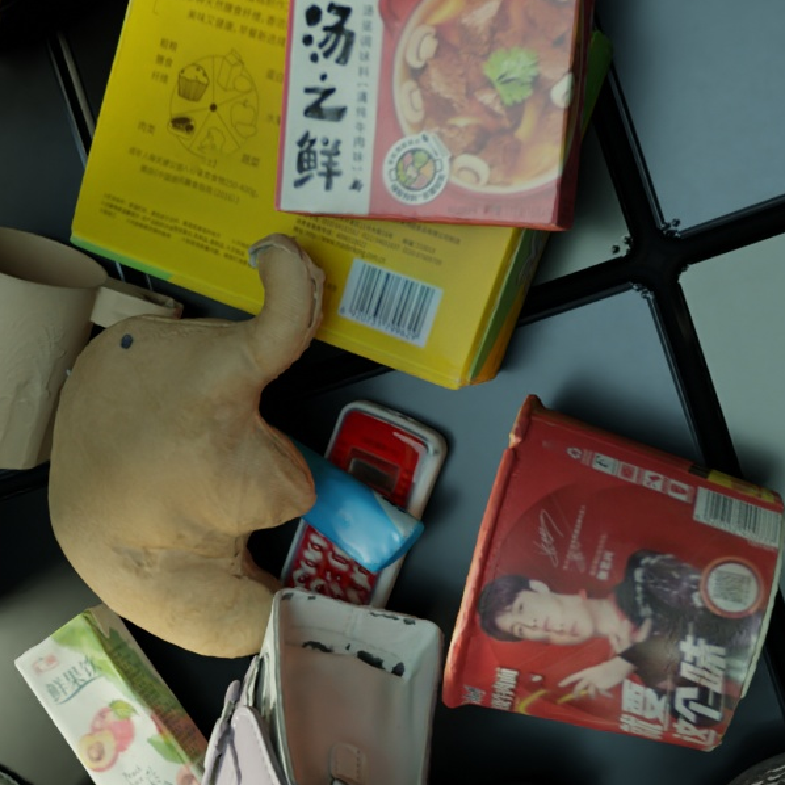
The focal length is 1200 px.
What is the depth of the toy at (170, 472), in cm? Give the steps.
Endpoints: (271, 234), (250, 657)
Actual size ≈ 19.6 cm
Size in the image = √((271 − 250)² + (657 − 234)²) = 424 px
Distance from the camera = focal length × actual size ÷ size in the image = 1200 × 19.6 ÷ 424 = 55.5 cm
